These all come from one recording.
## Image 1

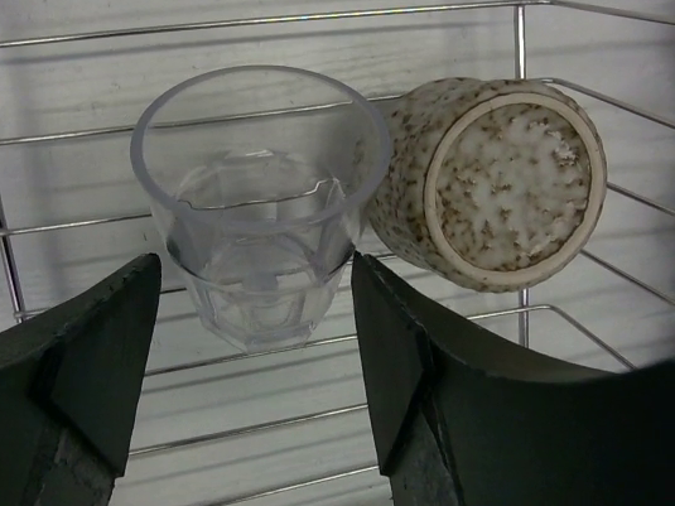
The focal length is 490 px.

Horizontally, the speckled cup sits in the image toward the right.
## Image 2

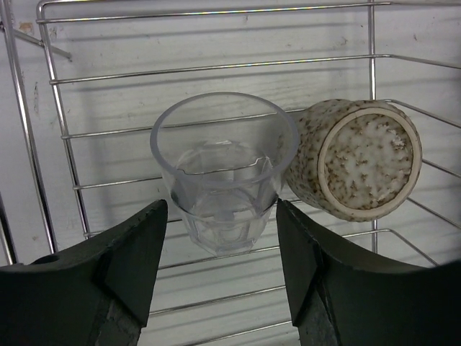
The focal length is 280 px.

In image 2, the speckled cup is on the right.
